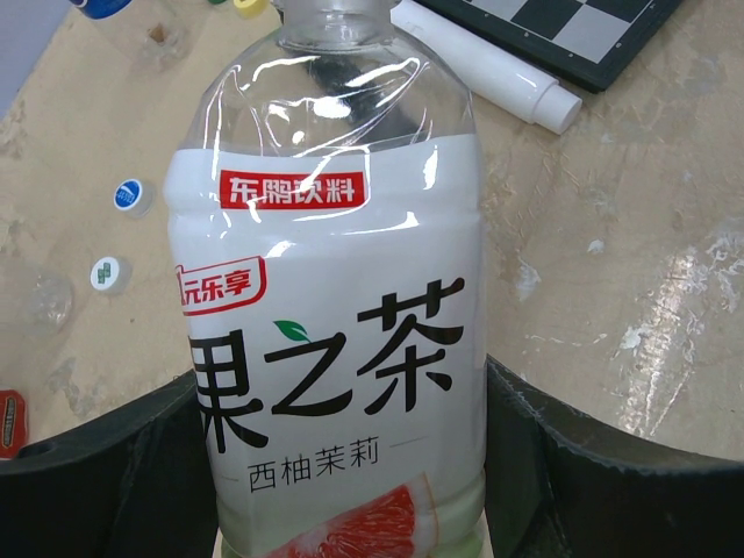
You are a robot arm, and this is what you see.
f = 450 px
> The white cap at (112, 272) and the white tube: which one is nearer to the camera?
The white tube sits closer.
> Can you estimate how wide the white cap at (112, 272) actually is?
The white cap at (112, 272): about 3.2 cm.
